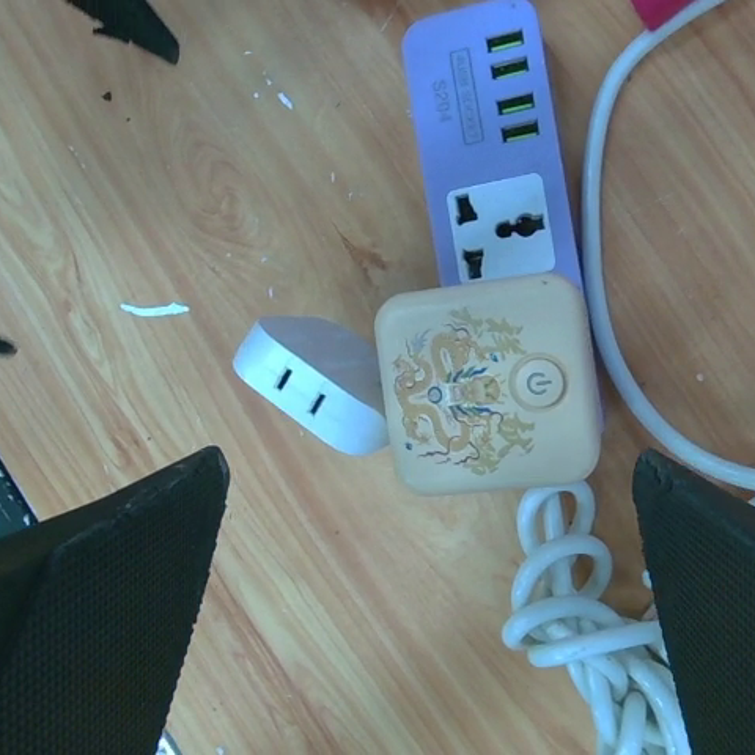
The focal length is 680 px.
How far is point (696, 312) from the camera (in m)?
0.253
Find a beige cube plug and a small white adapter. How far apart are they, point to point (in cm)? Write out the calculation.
Beige cube plug: at (486, 357), depth: about 17.8 cm
Small white adapter: at (305, 360), depth: about 19.7 cm
Gap in the image plane: about 5.2 cm
Depth gap = 19.7 - 17.8 = 1.9 cm
Straight-line distance = sqrt(gap in the image plane^2 + depth gap^2) = sqrt(5.2^2 + 1.9^2) = 5.5 cm
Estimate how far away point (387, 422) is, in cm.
18.6
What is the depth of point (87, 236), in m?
0.302
